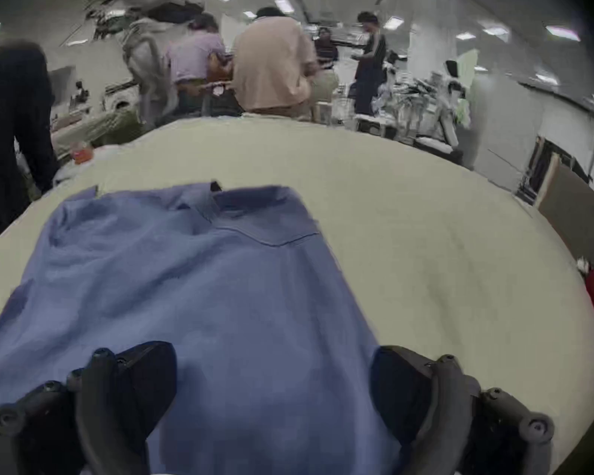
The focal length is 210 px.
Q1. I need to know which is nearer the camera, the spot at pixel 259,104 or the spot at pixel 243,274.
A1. the spot at pixel 243,274

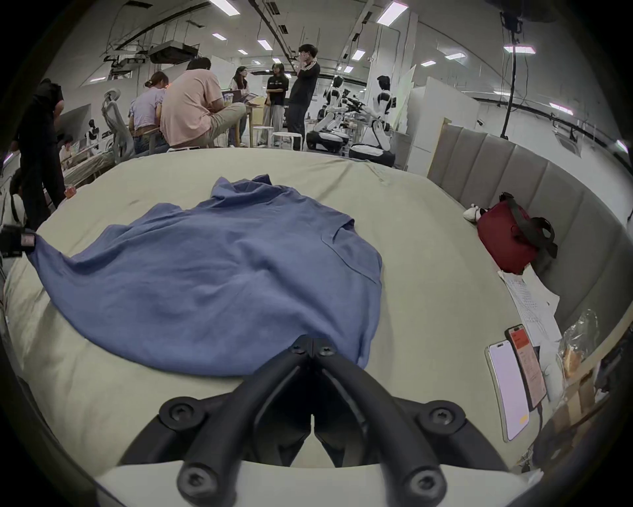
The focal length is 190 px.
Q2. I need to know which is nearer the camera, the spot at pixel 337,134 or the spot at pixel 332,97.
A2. the spot at pixel 332,97

